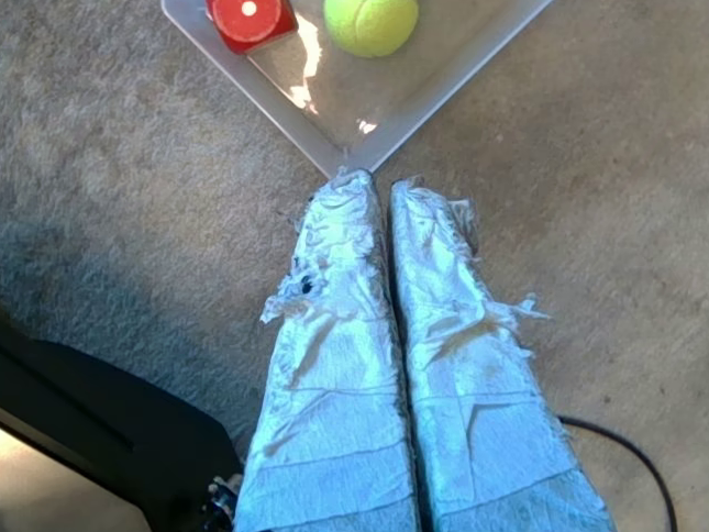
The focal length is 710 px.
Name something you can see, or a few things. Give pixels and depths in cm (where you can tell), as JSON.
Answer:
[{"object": "balls", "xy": [370, 9], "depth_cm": 45.8}, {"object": "black cable", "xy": [660, 480]}, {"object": "red die", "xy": [250, 9], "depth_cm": 46.7}]

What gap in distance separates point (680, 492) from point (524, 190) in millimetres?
327

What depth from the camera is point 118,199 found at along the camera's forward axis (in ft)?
1.823

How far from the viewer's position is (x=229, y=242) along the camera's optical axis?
56.8 centimetres

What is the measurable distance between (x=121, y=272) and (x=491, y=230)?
302 millimetres

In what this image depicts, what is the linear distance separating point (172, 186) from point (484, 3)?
275 mm

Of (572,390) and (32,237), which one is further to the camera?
(572,390)

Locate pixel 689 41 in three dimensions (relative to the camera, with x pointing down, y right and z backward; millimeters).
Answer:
(-169, 250, -535)

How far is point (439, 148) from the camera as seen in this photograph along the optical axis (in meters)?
0.552

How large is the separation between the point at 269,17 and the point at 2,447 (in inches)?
12.18

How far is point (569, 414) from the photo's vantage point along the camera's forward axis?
2.066 feet

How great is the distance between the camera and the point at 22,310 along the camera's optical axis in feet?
1.905

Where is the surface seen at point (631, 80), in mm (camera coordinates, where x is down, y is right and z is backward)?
(-141, 209, -542)

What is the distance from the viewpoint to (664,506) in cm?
66.9

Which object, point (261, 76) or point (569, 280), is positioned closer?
point (261, 76)

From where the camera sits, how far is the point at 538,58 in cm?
53.6

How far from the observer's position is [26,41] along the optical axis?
1.702ft

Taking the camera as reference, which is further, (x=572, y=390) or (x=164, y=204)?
(x=572, y=390)
